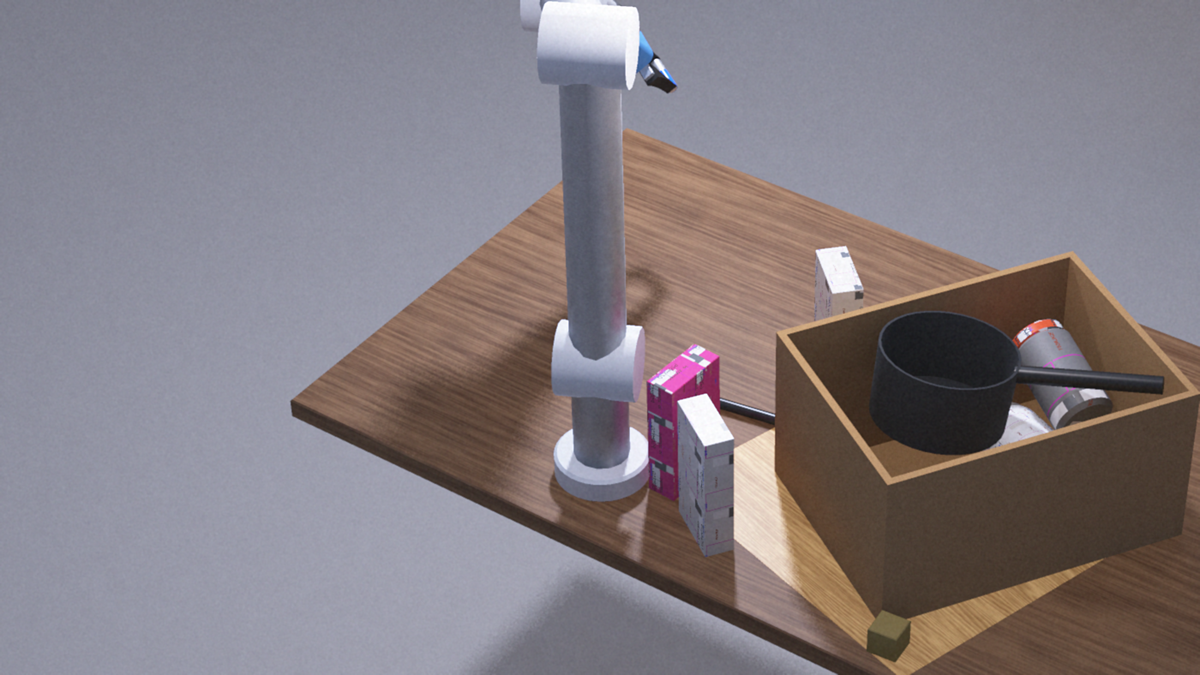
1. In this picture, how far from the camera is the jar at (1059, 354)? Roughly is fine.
3.3 m
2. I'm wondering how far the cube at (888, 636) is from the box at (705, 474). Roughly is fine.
0.3 m
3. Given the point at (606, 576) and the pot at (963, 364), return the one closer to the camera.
The pot at (963, 364)
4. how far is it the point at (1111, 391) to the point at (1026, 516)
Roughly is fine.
0.3 m
